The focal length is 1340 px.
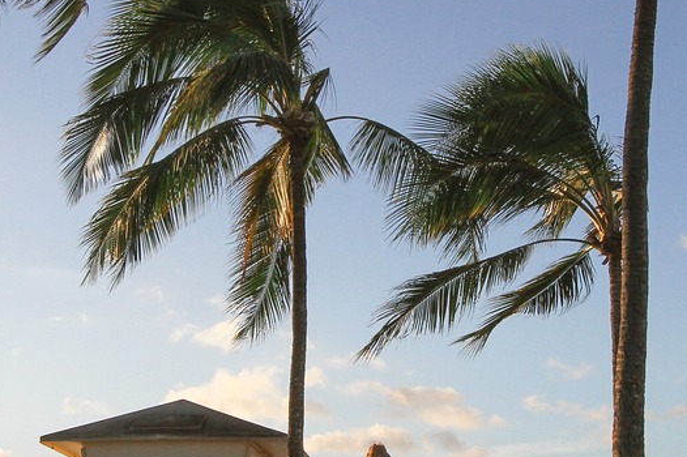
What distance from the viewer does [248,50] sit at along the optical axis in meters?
16.2

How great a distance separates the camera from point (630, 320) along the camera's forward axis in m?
11.3

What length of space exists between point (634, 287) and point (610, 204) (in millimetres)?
4518

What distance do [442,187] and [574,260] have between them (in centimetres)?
240

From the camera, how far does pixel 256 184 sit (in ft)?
59.9

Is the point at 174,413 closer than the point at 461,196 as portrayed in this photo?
No

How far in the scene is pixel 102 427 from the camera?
19.9 m

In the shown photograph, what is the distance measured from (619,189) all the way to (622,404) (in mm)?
5210

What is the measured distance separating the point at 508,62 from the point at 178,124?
13.7ft

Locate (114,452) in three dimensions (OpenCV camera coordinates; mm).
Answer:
(-3386, 3317, 19867)

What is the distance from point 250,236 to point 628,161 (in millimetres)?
8267

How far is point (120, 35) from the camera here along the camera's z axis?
16.7 metres

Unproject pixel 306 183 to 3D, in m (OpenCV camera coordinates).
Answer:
(-0.49, -0.59, 17.74)

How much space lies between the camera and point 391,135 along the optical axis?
56.7 feet

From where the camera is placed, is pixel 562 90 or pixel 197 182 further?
pixel 197 182

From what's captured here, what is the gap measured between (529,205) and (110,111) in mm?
5306

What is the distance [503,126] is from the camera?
555 inches

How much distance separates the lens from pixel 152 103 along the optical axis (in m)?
16.9

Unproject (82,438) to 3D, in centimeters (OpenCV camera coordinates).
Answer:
(-383, 309, 1981)

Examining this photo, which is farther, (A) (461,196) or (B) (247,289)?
(B) (247,289)

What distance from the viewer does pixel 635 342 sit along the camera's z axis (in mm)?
11262
